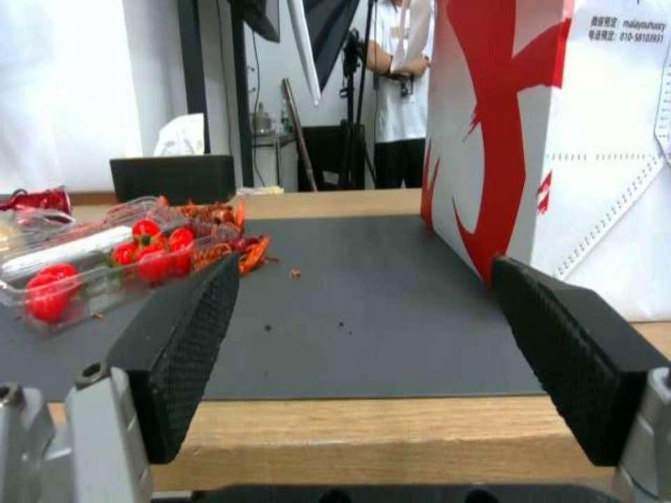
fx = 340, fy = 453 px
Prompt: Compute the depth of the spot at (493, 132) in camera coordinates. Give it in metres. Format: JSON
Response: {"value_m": 0.282}

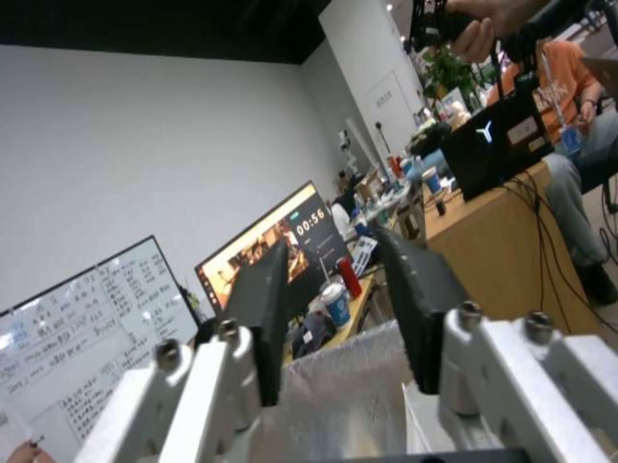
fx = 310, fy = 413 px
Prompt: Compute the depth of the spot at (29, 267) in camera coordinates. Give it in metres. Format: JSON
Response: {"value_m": 1.987}

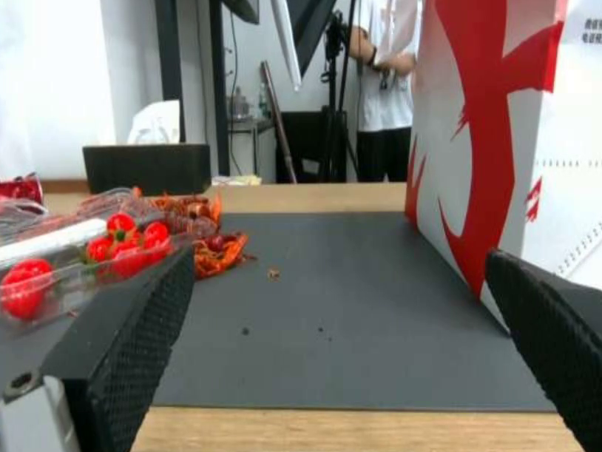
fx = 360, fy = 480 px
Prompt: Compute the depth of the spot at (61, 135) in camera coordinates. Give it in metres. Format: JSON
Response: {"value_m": 0.802}

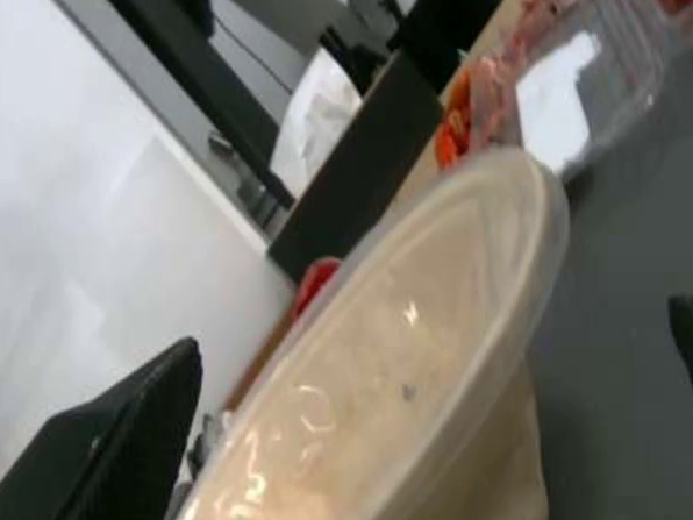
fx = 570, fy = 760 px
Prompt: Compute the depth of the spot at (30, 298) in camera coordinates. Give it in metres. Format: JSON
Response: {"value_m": 0.680}

